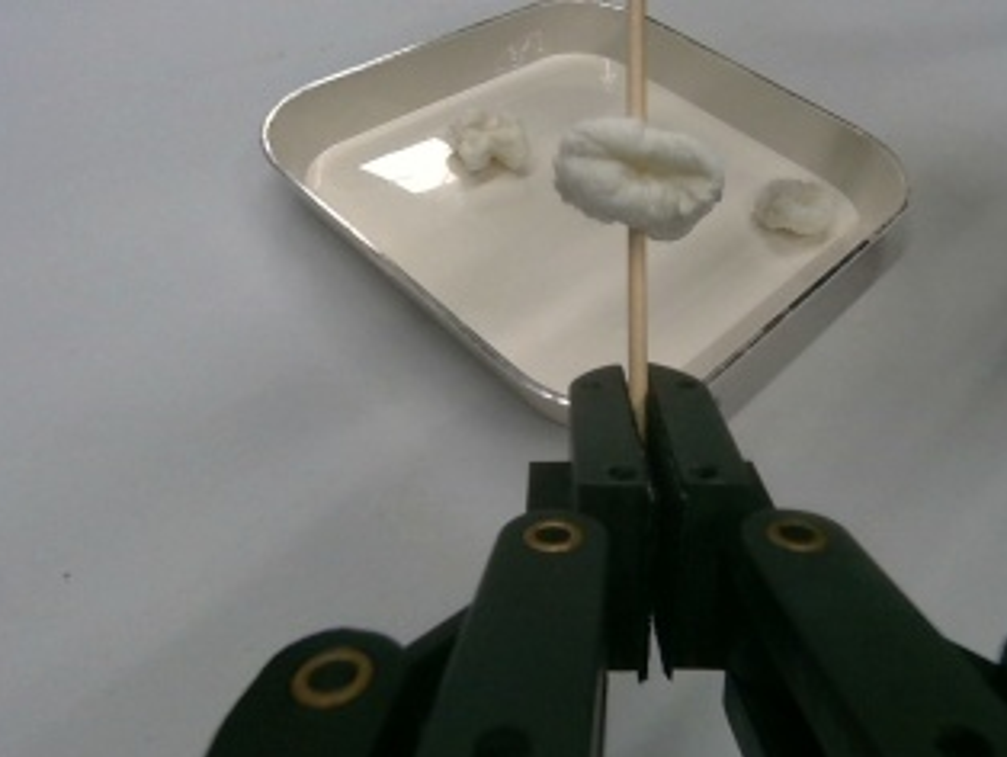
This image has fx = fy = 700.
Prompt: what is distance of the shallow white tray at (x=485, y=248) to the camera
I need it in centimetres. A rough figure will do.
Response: 20 cm

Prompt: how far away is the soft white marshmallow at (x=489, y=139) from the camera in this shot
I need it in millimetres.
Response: 207 mm

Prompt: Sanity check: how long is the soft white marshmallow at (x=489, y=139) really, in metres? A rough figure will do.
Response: 0.02 m

